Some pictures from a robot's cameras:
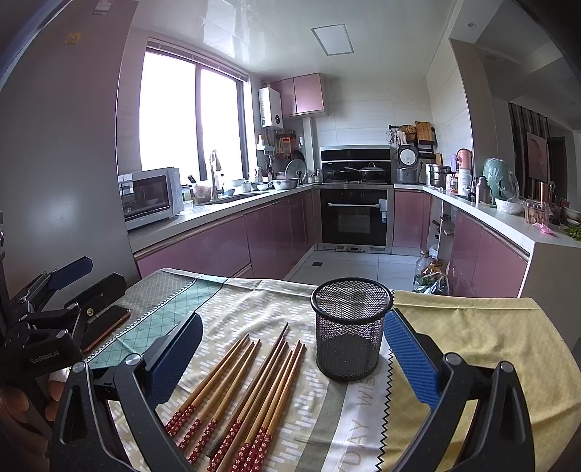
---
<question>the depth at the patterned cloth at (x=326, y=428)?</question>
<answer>17 cm</answer>
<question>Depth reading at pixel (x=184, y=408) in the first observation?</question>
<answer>19 cm</answer>
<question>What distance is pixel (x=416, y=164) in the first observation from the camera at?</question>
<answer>221 cm</answer>
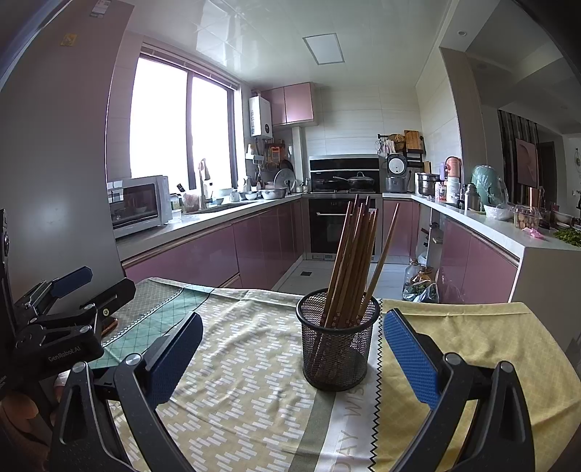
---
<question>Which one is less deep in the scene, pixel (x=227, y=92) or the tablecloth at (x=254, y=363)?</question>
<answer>the tablecloth at (x=254, y=363)</answer>
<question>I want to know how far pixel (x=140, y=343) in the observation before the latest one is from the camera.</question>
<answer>29 cm</answer>
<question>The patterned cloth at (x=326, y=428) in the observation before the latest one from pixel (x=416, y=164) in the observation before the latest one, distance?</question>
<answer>277 cm</answer>
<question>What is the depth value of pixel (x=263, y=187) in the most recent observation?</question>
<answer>251 cm</answer>
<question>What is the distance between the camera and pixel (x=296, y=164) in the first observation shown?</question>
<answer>233 cm</answer>
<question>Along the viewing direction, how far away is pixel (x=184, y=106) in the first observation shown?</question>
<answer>142 cm</answer>
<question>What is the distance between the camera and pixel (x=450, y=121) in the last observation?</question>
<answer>131 cm</answer>
